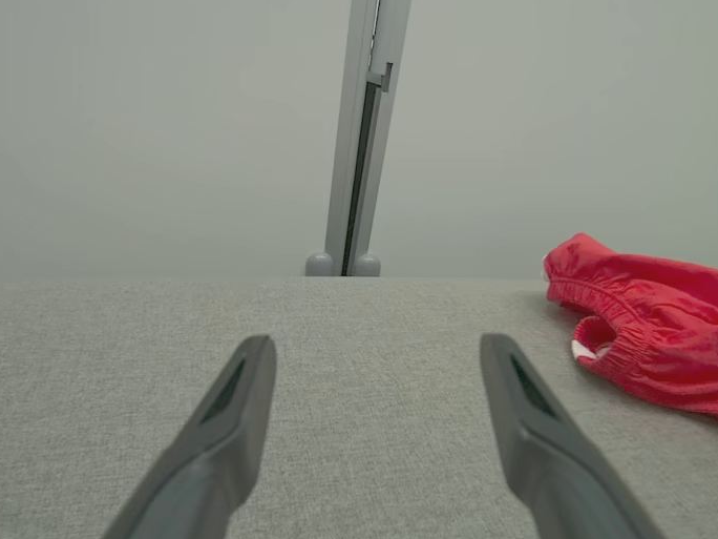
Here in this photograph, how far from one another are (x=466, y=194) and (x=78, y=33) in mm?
517

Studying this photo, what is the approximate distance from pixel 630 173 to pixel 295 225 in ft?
1.768

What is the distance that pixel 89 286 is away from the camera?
0.370 meters

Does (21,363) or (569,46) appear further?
(569,46)

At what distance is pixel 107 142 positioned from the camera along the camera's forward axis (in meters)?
0.633

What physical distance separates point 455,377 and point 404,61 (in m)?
0.488

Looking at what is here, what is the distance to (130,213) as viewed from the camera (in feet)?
2.219

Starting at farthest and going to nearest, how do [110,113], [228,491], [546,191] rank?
[546,191] > [110,113] > [228,491]

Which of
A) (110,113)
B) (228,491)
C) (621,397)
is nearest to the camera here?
(228,491)

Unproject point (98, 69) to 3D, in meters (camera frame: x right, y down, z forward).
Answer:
(-0.284, -0.218, 0.597)

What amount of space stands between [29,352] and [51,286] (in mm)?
90

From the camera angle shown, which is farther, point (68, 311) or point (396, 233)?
point (396, 233)

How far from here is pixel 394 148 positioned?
0.720m

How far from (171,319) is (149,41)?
39.6 centimetres

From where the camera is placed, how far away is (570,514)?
67 millimetres

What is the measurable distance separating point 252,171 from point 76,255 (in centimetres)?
25.1

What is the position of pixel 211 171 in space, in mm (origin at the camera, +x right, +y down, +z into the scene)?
(-183, -122, 675)

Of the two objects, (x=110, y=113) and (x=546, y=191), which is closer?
(x=110, y=113)

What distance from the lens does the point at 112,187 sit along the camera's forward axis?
65.8 cm

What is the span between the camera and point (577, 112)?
0.751 m

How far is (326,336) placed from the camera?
1.111ft

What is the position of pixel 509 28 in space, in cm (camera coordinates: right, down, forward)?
(19.6, -31.0, 67.8)

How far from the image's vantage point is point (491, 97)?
71.4 cm
